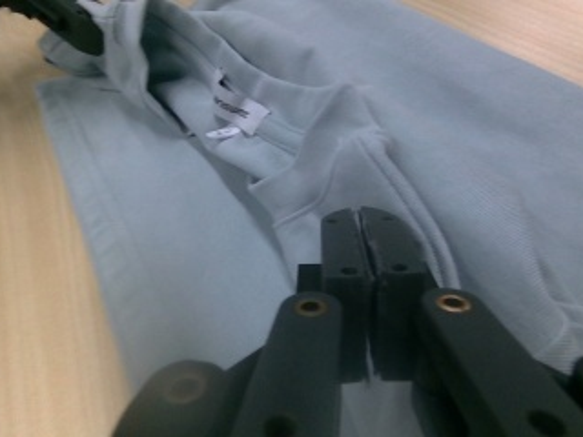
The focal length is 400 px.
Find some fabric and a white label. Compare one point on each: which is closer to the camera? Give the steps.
Fabric: at (543, 186), depth: about 15.6 cm
White label: at (237, 110), depth: about 20.3 cm
Depths: 15.6 < 20.3
Closer to the camera: fabric
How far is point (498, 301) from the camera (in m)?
0.107
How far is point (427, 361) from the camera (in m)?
0.070
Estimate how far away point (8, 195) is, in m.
0.222
